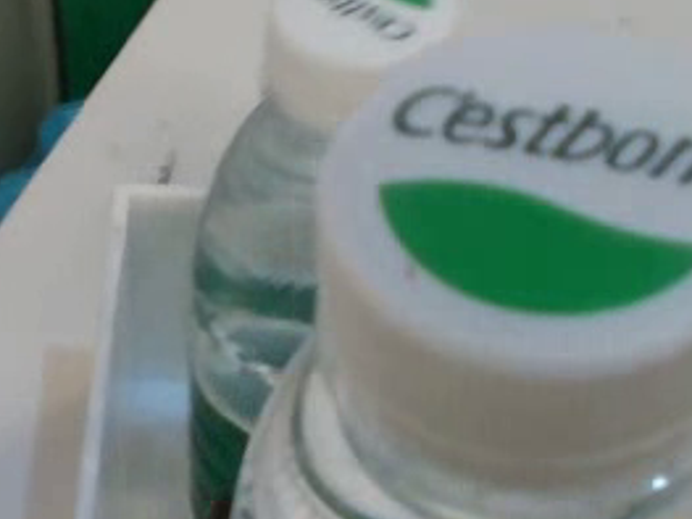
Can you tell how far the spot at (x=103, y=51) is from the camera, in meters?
0.820
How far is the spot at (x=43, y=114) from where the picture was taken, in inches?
38.1
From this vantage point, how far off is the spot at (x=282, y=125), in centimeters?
28.3
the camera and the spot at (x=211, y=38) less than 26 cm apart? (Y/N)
N
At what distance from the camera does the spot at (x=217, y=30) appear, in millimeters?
558
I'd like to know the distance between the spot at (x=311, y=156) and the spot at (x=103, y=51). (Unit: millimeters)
557
